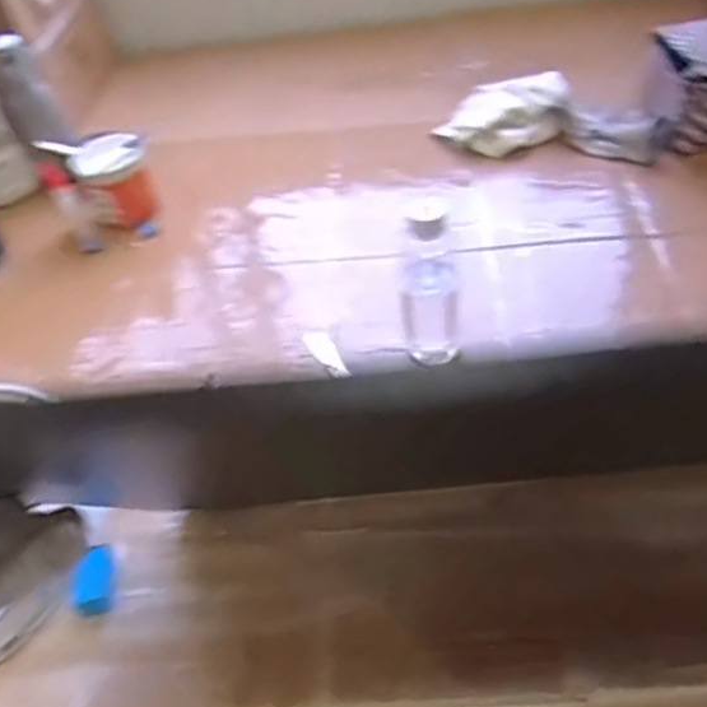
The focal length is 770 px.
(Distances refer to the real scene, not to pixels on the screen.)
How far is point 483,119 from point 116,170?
0.511 metres

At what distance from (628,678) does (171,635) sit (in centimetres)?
35.2

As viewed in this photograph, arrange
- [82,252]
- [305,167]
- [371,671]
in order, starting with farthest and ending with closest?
[305,167], [82,252], [371,671]

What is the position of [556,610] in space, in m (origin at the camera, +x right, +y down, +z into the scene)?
(0.154, 0.195, 0.586)

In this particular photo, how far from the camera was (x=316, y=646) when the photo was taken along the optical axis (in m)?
0.611

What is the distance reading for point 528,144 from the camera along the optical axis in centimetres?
103.7

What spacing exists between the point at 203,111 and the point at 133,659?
3.245 ft

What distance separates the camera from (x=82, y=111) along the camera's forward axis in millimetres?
1316

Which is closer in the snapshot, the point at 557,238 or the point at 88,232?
the point at 557,238

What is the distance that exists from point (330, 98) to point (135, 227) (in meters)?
0.446

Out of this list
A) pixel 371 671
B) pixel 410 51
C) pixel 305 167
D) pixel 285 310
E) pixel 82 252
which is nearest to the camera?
pixel 371 671

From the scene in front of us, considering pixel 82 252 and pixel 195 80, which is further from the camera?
pixel 195 80

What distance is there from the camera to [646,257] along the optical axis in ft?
2.936

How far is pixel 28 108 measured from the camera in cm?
107.6

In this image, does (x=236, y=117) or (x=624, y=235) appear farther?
(x=236, y=117)

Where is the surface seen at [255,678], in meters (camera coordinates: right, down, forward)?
(-0.075, 0.248, 0.601)

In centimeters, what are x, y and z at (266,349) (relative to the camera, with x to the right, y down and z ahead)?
(-9.7, -0.5, 86.4)

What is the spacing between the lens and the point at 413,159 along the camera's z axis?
3.606 ft

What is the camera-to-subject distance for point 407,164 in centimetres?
110.2

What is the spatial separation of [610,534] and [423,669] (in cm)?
18.3

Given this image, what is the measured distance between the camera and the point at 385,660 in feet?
1.965

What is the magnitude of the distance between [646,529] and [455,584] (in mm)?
165

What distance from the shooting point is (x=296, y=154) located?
1.142m
